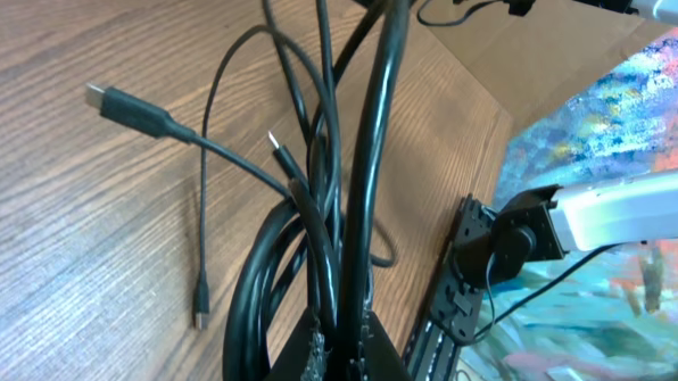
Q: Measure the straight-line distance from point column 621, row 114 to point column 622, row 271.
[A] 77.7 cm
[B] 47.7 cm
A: [B] 47.7 cm
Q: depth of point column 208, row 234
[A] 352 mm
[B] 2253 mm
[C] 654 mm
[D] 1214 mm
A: [A] 352 mm
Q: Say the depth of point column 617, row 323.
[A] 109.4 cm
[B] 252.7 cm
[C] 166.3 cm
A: [A] 109.4 cm
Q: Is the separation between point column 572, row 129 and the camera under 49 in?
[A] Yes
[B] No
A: [A] Yes
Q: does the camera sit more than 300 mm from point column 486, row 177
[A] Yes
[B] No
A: [A] Yes
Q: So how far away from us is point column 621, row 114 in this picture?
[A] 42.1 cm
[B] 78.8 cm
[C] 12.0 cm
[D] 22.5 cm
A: [B] 78.8 cm
